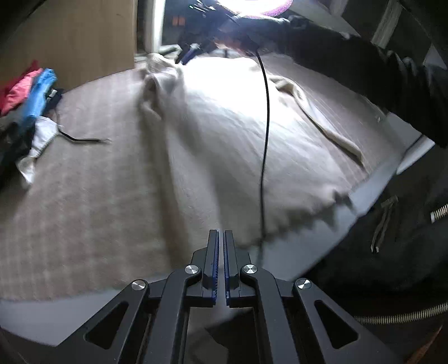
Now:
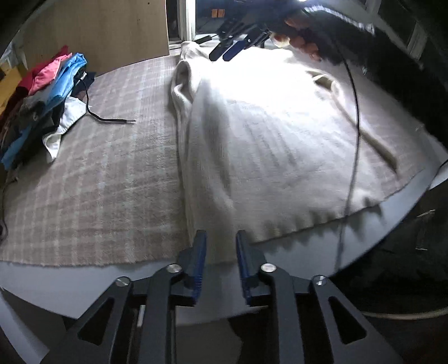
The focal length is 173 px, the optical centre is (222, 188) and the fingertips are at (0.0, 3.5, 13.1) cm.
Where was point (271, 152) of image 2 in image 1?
[244, 161]
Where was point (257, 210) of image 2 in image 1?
[239, 215]
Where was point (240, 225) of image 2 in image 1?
[227, 230]
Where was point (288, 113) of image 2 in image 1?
[256, 123]
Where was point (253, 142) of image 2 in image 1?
[227, 153]
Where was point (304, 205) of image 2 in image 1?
[281, 206]
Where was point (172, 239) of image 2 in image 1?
[163, 255]
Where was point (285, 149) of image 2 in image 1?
[256, 158]
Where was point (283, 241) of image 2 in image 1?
[264, 241]
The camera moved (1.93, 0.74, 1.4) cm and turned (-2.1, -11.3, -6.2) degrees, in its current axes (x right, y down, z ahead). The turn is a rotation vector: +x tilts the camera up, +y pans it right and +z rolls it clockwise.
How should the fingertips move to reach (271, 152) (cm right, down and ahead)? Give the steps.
Match in image 1: (244, 161)
Lens distortion: too large to triangulate
Depth ≈ 23.0 cm
Right of the camera ≈ 6.8 cm
Down from the camera ≈ -5.0 cm
Offset = (right, down, depth) - fingertips = (6.8, -5.0, 23.0) - (0.0, 3.5, 13.1) = (6.8, -8.5, 9.9) cm
Between the fingers? no
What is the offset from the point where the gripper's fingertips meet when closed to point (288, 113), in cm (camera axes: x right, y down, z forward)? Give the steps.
Match in image 1: (256, 123)
Lens distortion: too large to triangulate
Depth ≈ 27.0 cm
Right of the camera ≈ 11.7 cm
Down from the camera ≈ -13.2 cm
Offset = (right, down, depth) - fingertips = (11.7, -13.2, 27.0) - (0.0, 3.5, 13.1) = (11.7, -16.7, 13.9) cm
Between the fingers? no
